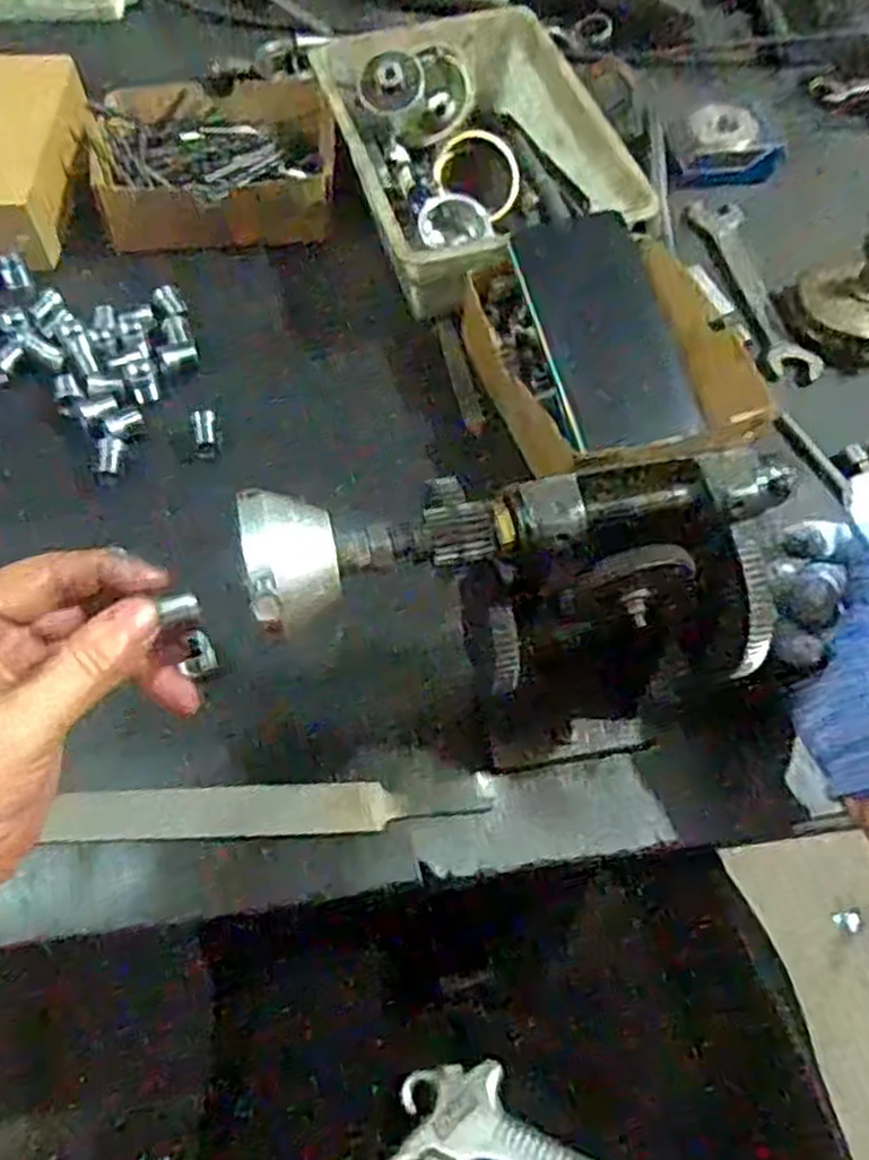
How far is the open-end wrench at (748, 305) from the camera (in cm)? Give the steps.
Edges: (700, 201), (801, 387)
Real size parallel to the image plane ≈ 14.7 cm
Size in pixels = √((801 − 700)² + (387 − 201)²) = 212 px
Focal length ≈ 850 px
Distance from the camera = focal length × real size / size in pixels = 850 × 14.7 / 212 = 58.9 cm
